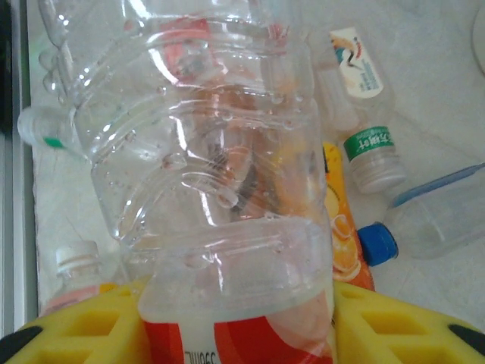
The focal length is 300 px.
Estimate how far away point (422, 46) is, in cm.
34.1
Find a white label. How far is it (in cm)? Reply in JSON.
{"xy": [358, 68], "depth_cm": 26.0}
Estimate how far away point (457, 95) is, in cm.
31.8
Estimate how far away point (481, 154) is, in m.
0.29
